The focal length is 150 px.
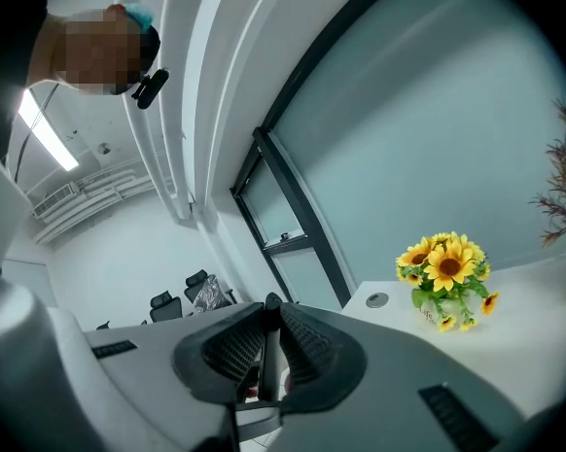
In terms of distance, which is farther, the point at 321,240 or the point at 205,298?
the point at 205,298

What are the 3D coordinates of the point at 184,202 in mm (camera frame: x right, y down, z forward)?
(-1335, -329, 1744)

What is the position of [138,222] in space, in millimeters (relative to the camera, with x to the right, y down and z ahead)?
(-2490, -93, 1889)

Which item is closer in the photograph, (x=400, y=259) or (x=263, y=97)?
(x=400, y=259)

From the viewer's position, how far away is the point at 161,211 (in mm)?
2137

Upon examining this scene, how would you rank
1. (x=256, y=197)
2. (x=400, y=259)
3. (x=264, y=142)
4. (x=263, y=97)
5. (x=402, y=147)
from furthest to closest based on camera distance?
(x=256, y=197) > (x=264, y=142) > (x=263, y=97) > (x=402, y=147) > (x=400, y=259)

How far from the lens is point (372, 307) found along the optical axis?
0.346 m

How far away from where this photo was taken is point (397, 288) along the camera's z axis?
35.3 centimetres

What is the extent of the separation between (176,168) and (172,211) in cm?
105.3

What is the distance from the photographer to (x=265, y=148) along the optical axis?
3.117ft

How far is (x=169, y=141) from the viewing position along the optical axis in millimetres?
794

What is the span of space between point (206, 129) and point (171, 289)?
7.858 ft

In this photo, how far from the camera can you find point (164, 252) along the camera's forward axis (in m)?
2.022

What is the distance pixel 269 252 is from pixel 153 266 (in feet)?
6.631

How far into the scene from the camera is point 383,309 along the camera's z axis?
0.315 meters

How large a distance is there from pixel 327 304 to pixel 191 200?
2.235m

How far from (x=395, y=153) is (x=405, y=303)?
567mm

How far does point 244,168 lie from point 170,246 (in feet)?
6.378

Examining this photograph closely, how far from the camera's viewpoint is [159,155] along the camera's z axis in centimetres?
195.6

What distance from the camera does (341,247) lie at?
95.3 cm

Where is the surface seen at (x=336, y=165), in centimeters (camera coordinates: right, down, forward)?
(29.1, -32.5, 74.2)

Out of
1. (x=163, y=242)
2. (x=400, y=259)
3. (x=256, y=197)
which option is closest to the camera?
(x=400, y=259)

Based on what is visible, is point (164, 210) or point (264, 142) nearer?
point (264, 142)
